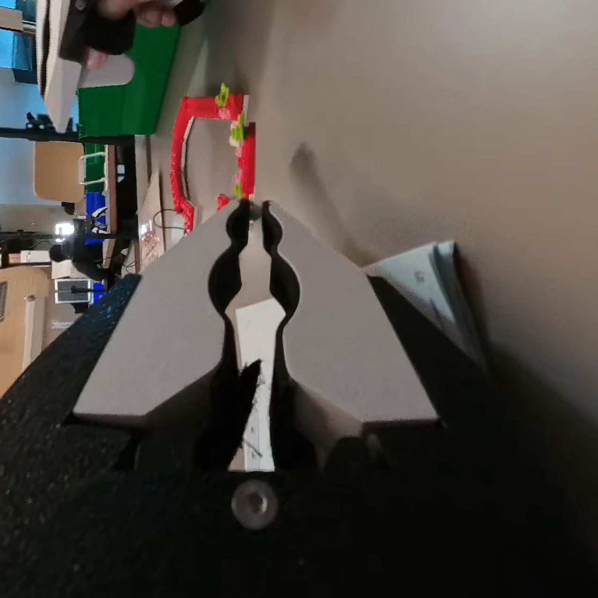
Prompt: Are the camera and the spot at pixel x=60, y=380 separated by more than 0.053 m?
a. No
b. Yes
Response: b

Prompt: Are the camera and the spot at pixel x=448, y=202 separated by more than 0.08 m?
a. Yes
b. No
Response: a

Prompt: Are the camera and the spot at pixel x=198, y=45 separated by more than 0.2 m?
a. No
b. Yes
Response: b

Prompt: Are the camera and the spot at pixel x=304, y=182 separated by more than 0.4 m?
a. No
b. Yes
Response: a

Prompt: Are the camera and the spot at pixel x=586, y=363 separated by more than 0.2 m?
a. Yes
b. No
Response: b

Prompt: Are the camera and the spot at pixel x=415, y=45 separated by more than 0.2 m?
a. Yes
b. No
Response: b

